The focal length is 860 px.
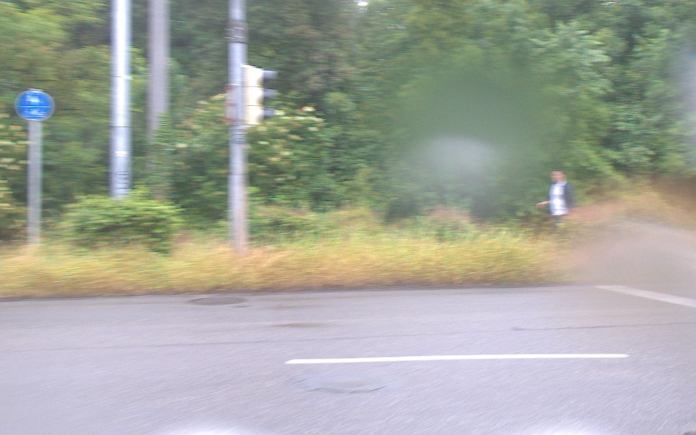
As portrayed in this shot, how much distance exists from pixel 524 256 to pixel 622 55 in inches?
662

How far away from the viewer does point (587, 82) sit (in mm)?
22766

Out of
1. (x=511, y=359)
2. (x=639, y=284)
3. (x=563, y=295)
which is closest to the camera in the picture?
(x=511, y=359)

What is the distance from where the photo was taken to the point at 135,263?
40.2 ft

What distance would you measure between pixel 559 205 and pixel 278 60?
1238 centimetres

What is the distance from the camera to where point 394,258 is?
13.0 meters

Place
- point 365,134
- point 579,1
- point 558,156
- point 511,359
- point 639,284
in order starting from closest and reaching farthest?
point 511,359
point 639,284
point 558,156
point 365,134
point 579,1

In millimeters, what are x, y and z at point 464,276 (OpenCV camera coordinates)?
(1804, 874, 13218)

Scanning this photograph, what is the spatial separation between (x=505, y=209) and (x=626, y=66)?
1010 centimetres

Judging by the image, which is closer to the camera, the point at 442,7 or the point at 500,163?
the point at 500,163

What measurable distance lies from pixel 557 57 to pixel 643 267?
10209 mm

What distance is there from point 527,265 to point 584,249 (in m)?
2.26

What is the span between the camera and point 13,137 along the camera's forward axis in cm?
1829

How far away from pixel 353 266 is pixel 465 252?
1814mm

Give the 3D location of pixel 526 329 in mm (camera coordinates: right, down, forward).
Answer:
(1823, 1092, 8750)

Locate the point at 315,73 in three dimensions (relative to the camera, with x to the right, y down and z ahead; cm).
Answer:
(-85, -365, 2268)

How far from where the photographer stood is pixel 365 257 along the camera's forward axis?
13055mm

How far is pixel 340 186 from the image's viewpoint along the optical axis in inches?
840

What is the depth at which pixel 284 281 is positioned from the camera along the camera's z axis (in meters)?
12.6

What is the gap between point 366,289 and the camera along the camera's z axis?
1275cm

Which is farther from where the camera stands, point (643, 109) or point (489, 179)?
point (643, 109)

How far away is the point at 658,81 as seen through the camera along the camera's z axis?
22.3 m

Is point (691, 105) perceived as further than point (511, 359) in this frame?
Yes
